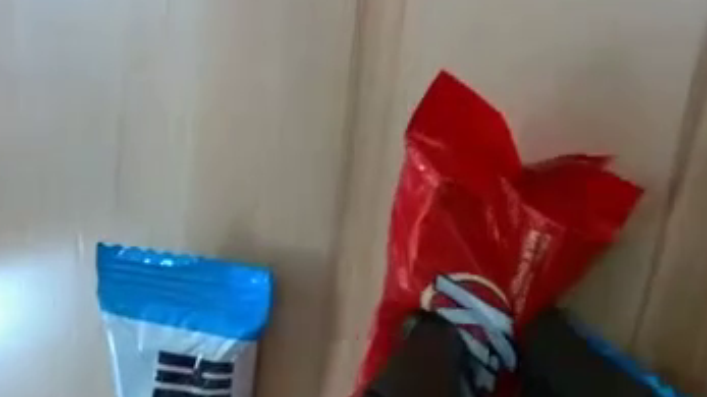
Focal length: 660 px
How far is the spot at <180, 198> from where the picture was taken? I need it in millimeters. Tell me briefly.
Relative to the camera, the spot at <180, 198> sits at a depth of 133 mm.
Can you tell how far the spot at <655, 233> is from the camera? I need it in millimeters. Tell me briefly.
The depth of the spot at <655, 233> is 100 mm.
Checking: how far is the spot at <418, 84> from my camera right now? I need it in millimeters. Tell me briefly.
The spot at <418, 84> is at a depth of 111 mm.
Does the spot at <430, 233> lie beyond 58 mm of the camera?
yes
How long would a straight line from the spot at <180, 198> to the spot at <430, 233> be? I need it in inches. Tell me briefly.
The estimated distance from the spot at <430, 233> to the spot at <180, 198> is 2.3 in.
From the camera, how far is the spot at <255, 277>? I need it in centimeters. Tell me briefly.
In this image, the depth of the spot at <255, 277> is roughly 12.2 cm.
